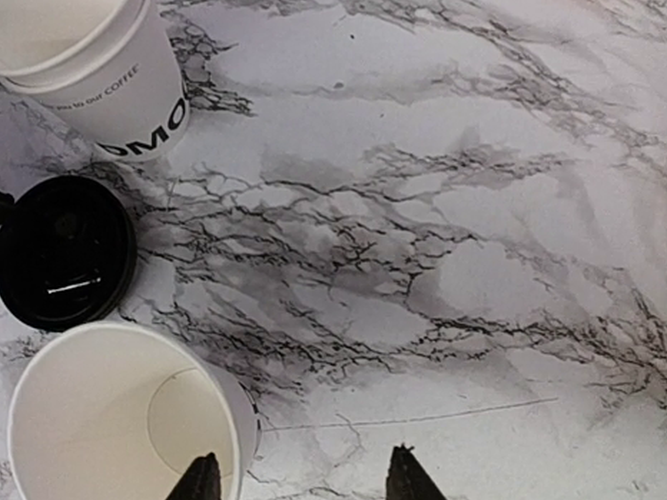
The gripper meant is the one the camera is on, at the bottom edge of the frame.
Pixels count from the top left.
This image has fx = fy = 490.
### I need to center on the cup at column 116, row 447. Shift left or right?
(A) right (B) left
(B) left

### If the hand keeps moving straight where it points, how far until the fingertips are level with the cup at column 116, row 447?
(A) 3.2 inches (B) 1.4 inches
(A) 3.2 inches

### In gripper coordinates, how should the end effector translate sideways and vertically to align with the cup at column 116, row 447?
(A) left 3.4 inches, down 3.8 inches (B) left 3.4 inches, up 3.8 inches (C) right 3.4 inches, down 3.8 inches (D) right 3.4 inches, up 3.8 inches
(A) left 3.4 inches, down 3.8 inches

